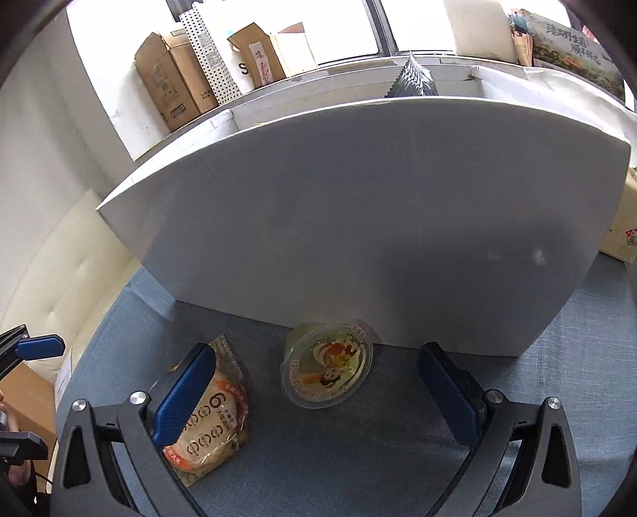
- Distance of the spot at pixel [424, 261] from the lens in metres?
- Approx. 0.072 meters
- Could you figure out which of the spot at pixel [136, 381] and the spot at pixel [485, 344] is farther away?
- The spot at pixel [136, 381]
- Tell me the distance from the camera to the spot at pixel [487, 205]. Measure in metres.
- Approx. 0.048 meters
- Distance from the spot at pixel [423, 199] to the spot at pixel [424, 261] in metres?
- Approx. 0.023 meters
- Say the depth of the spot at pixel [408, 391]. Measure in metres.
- Approx. 0.110 meters
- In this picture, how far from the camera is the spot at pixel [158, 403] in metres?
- Approx. 0.062 meters
